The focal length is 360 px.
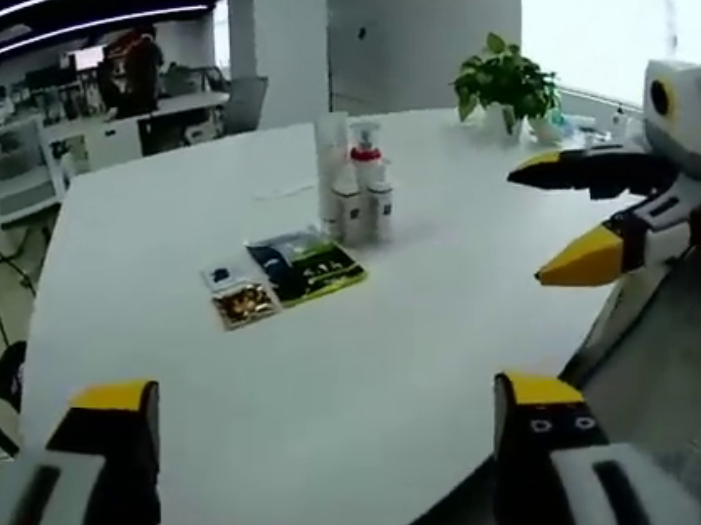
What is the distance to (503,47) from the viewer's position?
3.303 feet

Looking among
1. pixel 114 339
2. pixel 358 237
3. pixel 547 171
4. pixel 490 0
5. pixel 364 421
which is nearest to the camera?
pixel 547 171

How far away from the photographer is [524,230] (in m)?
0.552

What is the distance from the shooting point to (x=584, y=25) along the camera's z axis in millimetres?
1595

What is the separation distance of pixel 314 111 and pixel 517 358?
10.201 feet

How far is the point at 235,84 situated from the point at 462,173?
6.531 feet

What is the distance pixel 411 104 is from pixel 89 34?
477.9cm

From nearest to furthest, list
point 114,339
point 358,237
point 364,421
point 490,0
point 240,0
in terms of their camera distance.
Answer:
point 364,421 < point 114,339 < point 358,237 < point 490,0 < point 240,0

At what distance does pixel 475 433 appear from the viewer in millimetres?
260

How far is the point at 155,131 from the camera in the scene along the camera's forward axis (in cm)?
242.3

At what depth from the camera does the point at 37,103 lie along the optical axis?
10.153ft

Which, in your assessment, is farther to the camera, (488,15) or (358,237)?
(488,15)

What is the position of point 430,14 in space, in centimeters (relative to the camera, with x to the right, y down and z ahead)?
(72.9, -209.6, 244.0)

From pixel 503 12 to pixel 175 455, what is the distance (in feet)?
9.682

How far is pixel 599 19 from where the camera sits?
148.2cm

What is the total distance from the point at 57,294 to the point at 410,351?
19.09 inches

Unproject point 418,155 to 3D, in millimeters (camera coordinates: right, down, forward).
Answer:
(187, -287, 917)

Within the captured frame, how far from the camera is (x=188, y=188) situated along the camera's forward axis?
716 mm

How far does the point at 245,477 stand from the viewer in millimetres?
228

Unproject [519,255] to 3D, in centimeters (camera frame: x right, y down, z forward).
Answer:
(25.1, -0.4, 48.6)

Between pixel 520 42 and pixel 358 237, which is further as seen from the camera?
pixel 520 42

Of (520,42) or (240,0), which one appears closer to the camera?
(520,42)

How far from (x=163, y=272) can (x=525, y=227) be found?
582mm
